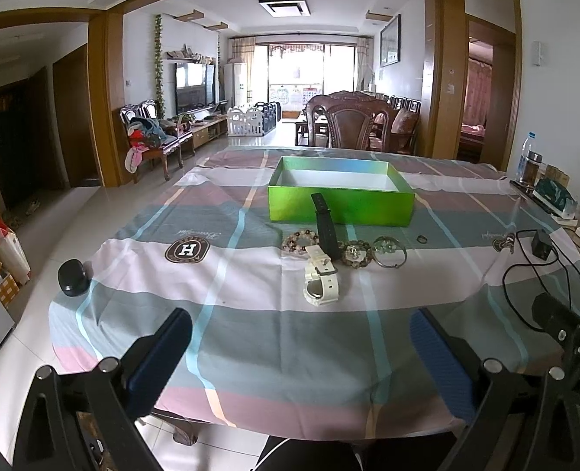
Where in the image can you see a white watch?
[320,279]

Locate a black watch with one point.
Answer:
(326, 226)

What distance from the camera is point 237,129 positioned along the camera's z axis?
4.926 metres

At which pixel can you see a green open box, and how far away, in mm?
(339, 205), 482 mm

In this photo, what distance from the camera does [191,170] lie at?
0.786 metres

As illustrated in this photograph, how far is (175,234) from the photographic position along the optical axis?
0.475m

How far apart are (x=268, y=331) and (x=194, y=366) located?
9.6 cm

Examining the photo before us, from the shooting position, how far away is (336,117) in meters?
1.236

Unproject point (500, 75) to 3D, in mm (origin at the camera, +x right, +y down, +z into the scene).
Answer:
(2660, -2057, 2111)

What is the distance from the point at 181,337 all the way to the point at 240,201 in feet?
1.670

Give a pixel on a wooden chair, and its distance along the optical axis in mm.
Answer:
(352,125), 1235 mm

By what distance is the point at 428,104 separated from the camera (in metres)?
2.109

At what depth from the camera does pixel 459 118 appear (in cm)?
198.8

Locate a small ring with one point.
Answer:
[422, 239]

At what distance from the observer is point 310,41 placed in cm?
489.8

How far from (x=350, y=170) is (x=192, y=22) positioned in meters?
5.153

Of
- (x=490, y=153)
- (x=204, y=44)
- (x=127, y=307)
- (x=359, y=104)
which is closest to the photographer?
(x=127, y=307)

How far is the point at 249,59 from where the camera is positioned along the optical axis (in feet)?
17.090

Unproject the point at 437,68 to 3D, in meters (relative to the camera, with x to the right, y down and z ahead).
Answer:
(1.344, -1.544, 1.818)

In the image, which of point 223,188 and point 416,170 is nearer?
point 223,188

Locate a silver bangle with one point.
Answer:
(390, 247)

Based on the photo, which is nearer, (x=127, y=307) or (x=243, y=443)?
(x=127, y=307)

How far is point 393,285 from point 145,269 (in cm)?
38.3
